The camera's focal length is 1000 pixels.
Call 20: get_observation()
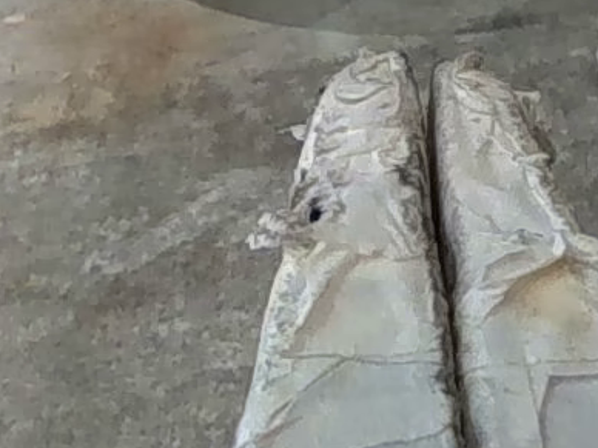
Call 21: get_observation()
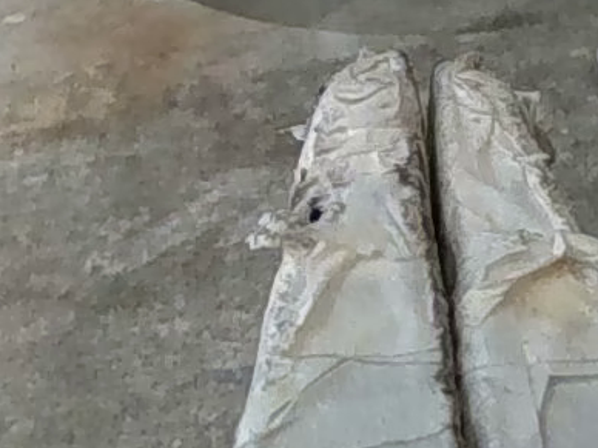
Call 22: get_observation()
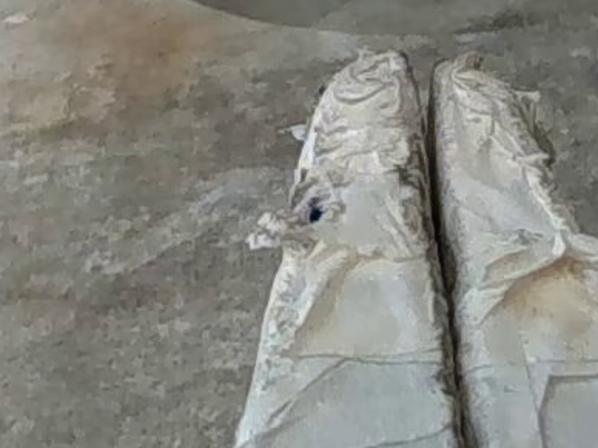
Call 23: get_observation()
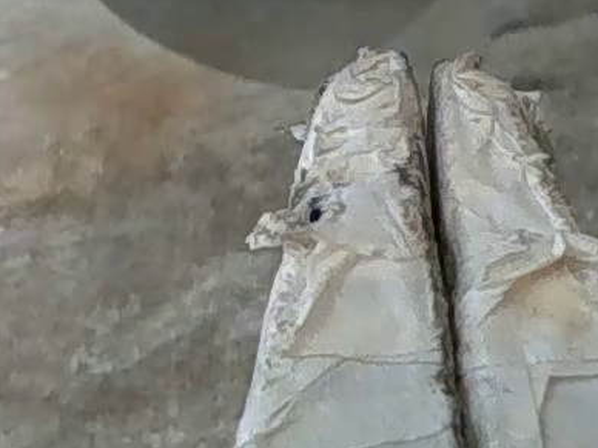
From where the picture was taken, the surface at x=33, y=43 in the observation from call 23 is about 120.3 centimeters away.
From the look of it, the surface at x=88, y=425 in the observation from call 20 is 86.3 centimeters from the camera.
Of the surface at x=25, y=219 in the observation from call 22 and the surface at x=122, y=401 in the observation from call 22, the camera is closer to the surface at x=122, y=401 in the observation from call 22.
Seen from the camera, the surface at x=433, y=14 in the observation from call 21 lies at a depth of 112.3 centimeters.
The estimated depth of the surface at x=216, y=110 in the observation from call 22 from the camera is 108.0 centimeters.
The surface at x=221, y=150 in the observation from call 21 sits 104.0 centimeters from the camera.
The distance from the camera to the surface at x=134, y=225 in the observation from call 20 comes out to 99.4 centimeters.
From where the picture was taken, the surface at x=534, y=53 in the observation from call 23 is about 105.1 centimeters away.
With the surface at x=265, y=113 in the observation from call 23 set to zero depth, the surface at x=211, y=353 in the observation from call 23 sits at -17.5 centimeters.
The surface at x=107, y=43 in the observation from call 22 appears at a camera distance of 118.6 centimeters.
